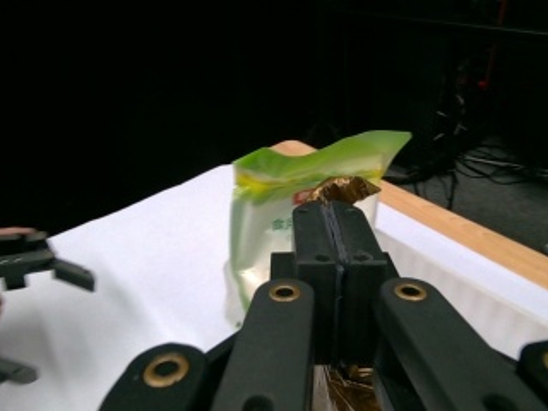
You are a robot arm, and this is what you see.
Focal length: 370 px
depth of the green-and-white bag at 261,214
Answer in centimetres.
29.5 cm.
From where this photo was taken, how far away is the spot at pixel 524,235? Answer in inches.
53.5 in.
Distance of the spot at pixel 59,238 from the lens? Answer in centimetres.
51.7 cm.
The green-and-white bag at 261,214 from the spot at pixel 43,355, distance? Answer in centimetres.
26.5 cm.
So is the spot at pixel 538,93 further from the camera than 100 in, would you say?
No.
